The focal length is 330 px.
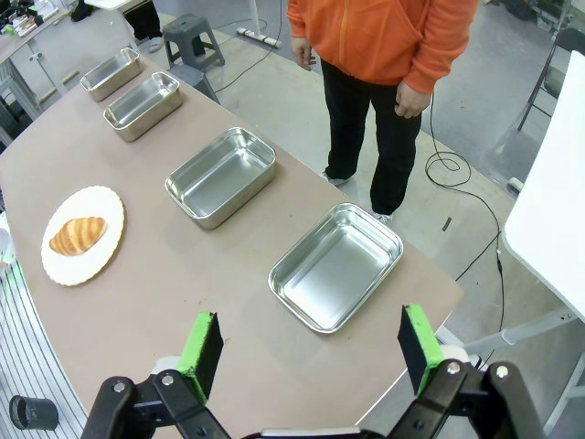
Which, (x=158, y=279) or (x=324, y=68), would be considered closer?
(x=158, y=279)

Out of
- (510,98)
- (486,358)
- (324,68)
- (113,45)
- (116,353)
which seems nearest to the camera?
(116,353)

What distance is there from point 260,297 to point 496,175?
5.711ft

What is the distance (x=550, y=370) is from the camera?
43.76 inches

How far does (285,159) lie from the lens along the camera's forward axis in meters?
0.62

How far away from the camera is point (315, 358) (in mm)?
451

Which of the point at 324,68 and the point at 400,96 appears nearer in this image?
the point at 400,96

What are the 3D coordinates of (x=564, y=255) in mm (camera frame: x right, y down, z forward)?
(529, 58, 487)

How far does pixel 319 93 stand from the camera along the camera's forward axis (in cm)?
206.2

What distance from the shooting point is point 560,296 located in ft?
1.52

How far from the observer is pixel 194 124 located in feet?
2.28

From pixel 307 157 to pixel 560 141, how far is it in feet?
4.41

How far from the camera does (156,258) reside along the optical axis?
547mm

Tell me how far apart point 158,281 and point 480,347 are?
3.541 ft

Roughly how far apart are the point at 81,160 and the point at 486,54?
3002mm

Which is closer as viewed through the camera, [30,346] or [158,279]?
[158,279]

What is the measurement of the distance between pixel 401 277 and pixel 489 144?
1750 mm

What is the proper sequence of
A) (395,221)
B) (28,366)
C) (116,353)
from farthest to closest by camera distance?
1. (395,221)
2. (28,366)
3. (116,353)

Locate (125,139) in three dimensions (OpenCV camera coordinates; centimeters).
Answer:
(-38.7, -20.0, 67.8)

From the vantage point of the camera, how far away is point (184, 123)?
27.60 inches

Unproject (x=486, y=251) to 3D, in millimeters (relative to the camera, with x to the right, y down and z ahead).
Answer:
(962, 124, 1445)

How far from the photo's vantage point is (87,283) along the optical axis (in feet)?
1.74

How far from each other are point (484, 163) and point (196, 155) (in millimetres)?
1740
